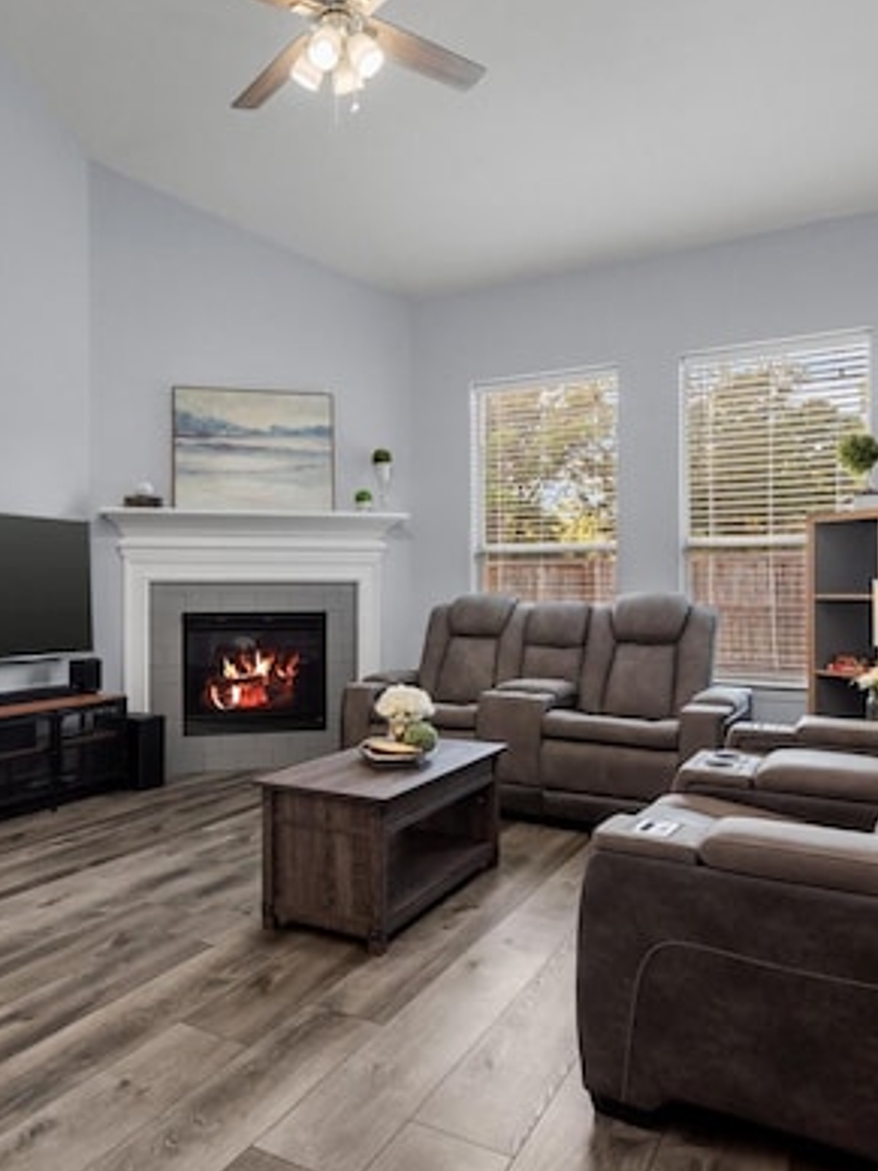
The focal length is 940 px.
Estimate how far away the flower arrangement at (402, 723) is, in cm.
342.6
